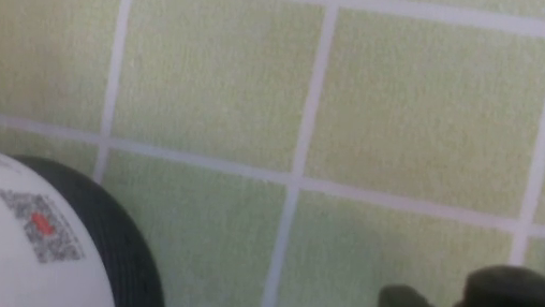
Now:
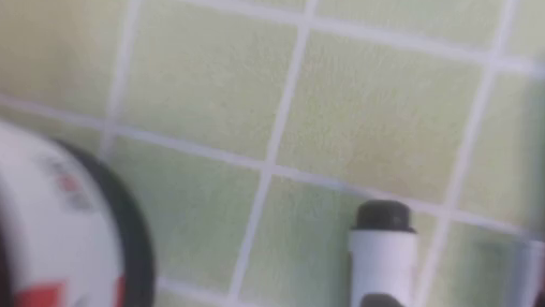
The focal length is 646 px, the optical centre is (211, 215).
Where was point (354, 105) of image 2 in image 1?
[399, 99]
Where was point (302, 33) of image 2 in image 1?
[329, 15]
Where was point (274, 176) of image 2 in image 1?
[302, 191]
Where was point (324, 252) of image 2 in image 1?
[369, 282]
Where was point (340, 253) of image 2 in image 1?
[390, 283]
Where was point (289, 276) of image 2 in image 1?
out of view
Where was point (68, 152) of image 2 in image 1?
[49, 176]
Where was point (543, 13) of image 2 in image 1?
out of view
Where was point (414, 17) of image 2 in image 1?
out of view
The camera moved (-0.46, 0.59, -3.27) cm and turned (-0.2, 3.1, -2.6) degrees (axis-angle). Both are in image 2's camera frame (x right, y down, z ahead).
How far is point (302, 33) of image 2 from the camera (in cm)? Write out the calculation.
Same point in image 1: (329, 15)
Lens distortion: small
With the camera's turn undone = (329, 15) rotated by (0.2, -3.1, 2.6) degrees = (302, 19)
Shift in y = 19 - 33 = -14 px
Pixels from centre = 19 - 215 = -196 px
Depth = (focal length * move down - pixels from centre * move ahead) / shift = (646 * 0.59 - (-196) * (-3.27)) / (-14) = (381.14 - 640.92) / (-14) = -259.78 / (-14) = 18.6 cm
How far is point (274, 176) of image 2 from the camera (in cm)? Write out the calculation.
Same point in image 1: (302, 191)
Lens distortion: small
With the camera's turn undone = (302, 191) rotated by (0.2, -3.1, 2.6) degrees = (268, 192)
Shift in y = 192 - 176 = 16 px
Pixels from centre = 192 - 215 = -23 px
Depth = (focal length * move down - pixels from centre * move ahead) / shift = (646 * 0.59 - (-23) * (-3.27)) / 16 = (381.14 - 75.21) / 16 = 305.93 / 16 = 19.1 cm
